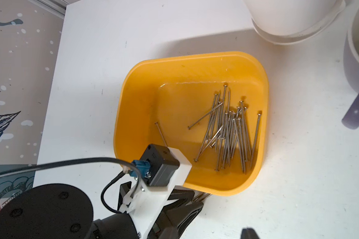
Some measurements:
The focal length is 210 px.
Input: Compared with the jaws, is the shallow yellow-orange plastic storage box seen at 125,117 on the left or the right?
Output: left
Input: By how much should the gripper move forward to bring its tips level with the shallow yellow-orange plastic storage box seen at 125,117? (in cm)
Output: 24.7 centimeters
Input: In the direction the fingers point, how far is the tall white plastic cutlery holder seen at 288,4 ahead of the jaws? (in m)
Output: 0.161 meters
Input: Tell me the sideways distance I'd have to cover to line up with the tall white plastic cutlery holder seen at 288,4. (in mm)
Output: right by 76 millimeters
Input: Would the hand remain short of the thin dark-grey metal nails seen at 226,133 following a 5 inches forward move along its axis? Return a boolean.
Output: true
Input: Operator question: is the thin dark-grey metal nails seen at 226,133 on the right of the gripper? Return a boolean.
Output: true
